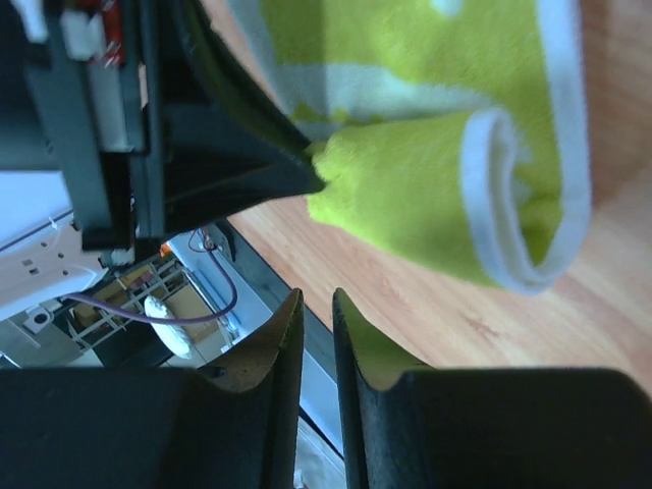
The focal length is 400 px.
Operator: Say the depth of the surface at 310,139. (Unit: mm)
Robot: Approx. 190 millimeters
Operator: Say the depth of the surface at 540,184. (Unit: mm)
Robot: Approx. 116 millimeters
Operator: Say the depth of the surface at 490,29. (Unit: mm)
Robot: Approx. 100 millimeters
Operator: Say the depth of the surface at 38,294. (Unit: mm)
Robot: Approx. 375 millimeters
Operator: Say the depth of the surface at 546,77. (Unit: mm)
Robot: Approx. 98 millimeters
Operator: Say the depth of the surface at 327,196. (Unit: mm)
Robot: Approx. 185 millimeters
